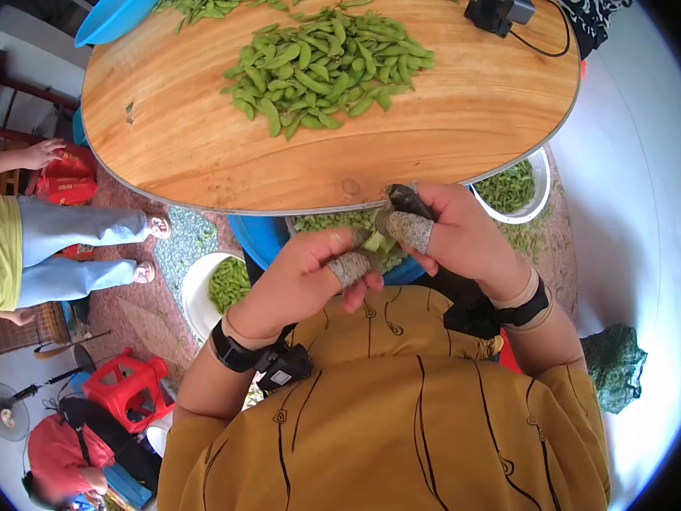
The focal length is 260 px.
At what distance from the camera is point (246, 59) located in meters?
0.23

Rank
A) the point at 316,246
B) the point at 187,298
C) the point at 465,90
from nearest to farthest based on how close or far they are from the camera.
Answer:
the point at 316,246, the point at 465,90, the point at 187,298

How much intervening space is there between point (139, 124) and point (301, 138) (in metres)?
0.27

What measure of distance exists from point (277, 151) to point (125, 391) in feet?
4.73

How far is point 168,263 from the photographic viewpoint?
108.2 cm

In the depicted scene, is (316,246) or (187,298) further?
(187,298)

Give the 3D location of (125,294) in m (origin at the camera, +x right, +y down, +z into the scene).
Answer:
(-1.221, 0.234, 1.112)

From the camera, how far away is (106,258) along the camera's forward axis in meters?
1.09

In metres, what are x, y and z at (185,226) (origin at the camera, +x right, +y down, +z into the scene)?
(-0.713, -0.132, 1.052)

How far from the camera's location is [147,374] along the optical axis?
3.636ft

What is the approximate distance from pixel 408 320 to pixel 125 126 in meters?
0.50

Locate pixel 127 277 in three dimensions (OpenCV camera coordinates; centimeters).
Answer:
(-104.8, 12.1, 97.9)

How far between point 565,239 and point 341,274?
138.3cm

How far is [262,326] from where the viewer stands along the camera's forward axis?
213 mm

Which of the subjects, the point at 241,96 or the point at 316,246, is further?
the point at 241,96

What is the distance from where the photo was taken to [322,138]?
258 mm

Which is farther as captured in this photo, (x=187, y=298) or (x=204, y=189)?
(x=187, y=298)

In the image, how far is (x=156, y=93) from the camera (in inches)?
10.37

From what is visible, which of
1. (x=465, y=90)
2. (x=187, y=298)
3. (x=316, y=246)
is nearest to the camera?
(x=316, y=246)

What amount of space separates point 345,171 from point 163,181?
0.24 m

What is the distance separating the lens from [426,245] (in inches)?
7.52

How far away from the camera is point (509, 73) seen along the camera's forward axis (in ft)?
0.77

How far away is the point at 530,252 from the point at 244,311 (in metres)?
1.24
